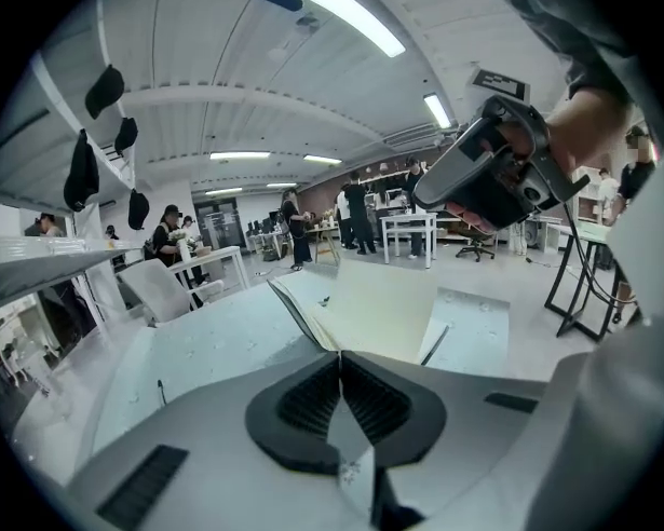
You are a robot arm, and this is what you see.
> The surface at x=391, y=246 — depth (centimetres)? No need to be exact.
387 cm.
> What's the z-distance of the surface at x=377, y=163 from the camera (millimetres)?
4346 mm.
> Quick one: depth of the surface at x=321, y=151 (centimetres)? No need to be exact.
410 cm.
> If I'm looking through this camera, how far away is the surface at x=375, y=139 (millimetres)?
3302 mm.
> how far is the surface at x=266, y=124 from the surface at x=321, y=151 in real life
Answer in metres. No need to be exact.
2.04 m.
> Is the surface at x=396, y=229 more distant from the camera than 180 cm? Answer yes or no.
Yes.
